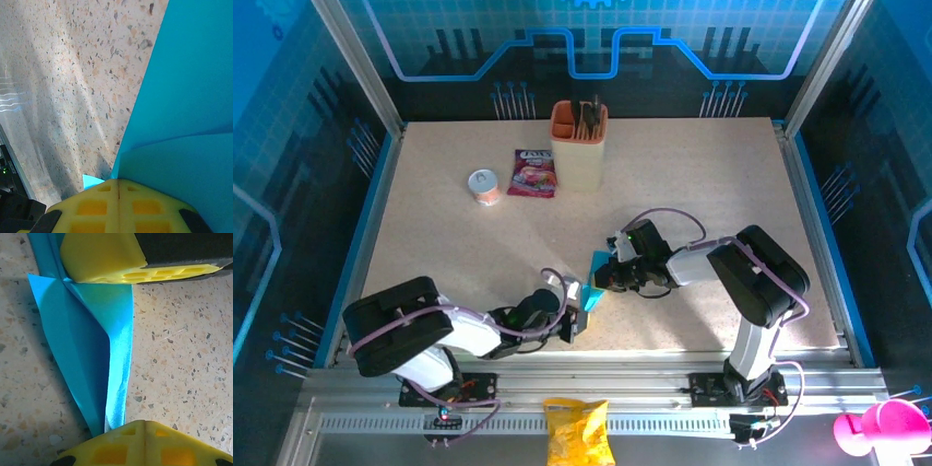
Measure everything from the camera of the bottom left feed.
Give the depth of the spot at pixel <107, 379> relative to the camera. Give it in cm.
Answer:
About 9.6 centimetres
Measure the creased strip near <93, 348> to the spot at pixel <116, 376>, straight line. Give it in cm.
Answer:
About 1.5 centimetres
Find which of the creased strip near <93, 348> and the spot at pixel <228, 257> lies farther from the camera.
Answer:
The creased strip near <93, 348>
